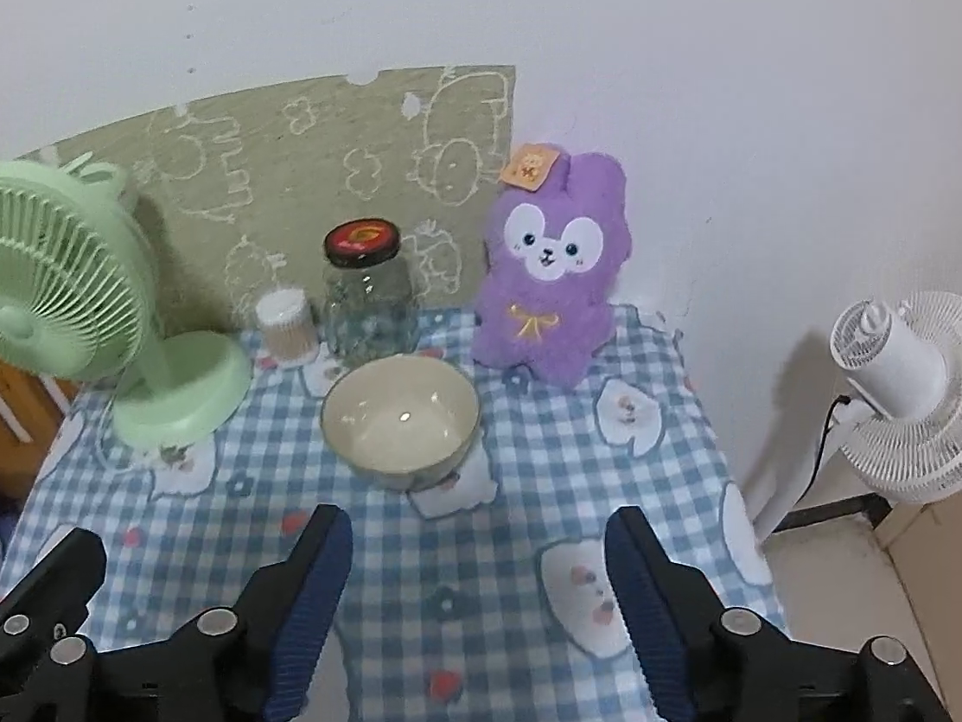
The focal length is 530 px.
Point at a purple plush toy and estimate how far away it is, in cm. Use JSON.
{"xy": [559, 242], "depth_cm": 45.6}
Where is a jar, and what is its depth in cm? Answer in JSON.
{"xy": [372, 309], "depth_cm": 48.3}
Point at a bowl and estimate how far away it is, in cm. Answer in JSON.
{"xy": [401, 418], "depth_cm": 45.4}
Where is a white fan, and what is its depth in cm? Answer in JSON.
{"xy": [929, 367], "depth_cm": 46.8}
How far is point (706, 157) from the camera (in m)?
0.49
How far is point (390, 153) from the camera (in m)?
0.47
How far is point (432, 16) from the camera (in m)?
0.38
